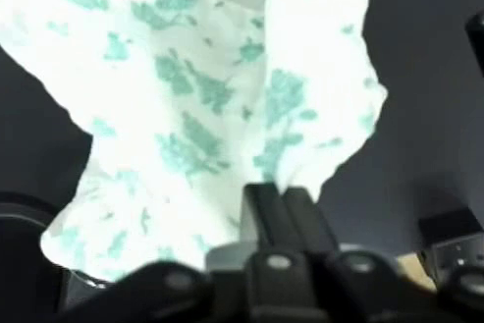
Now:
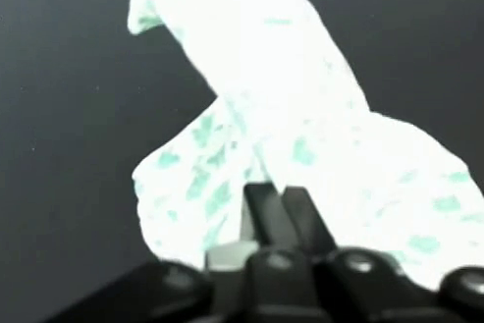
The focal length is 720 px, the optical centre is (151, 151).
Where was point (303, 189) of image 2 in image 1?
moved
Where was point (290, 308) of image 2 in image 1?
on the gripper
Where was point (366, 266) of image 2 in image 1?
on the gripper
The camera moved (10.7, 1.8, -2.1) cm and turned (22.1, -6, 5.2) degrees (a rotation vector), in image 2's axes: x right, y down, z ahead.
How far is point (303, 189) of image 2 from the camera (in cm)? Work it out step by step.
Match in image 1: it moved, so can't triangulate
Estimated depth ≈ 16.1 cm
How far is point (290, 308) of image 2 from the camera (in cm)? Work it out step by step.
Match in image 1: it moves with the camera, so can't triangulate
Estimated depth ≈ 10.8 cm
